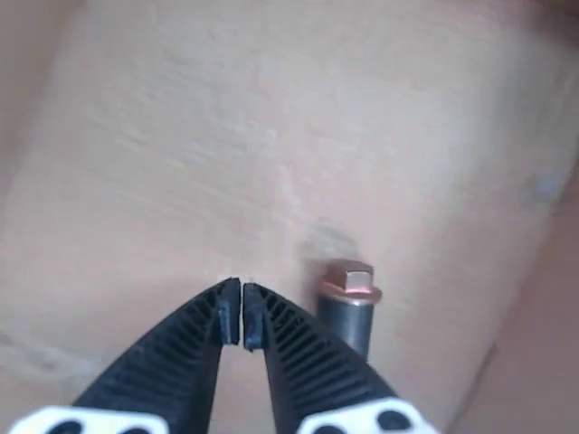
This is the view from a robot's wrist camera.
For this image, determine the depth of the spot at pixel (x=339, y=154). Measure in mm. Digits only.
152
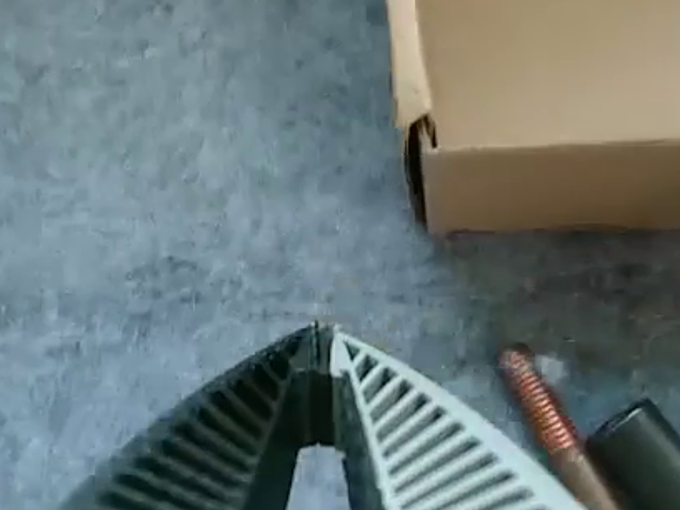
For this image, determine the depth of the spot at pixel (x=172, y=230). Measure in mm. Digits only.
194
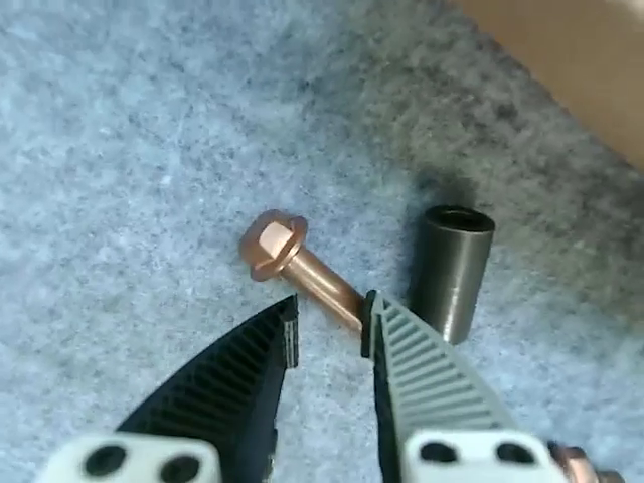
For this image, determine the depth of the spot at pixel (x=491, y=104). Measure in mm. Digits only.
106
